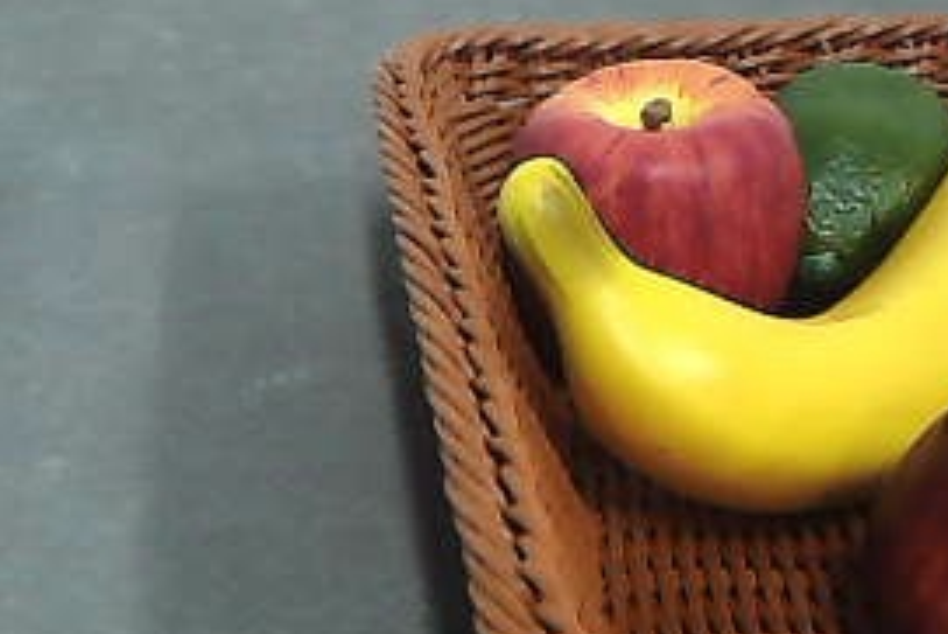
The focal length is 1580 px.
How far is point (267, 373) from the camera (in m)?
0.405
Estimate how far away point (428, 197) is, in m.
0.349
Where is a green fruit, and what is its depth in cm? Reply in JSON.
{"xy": [876, 134], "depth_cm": 38.8}
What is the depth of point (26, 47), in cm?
60.7
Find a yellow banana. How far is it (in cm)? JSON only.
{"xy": [729, 401], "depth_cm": 30.3}
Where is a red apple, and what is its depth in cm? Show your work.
Position in the image: (683, 155)
Edges: (585, 78), (795, 258)
Apparent size = √((795 − 585)² + (258 − 78)²) = 277 px
Physical size ≈ 6.4 cm
Distance from the camera = focal length × physical size / apparent size = 1580 × 6.4 / 277 = 36.5 cm
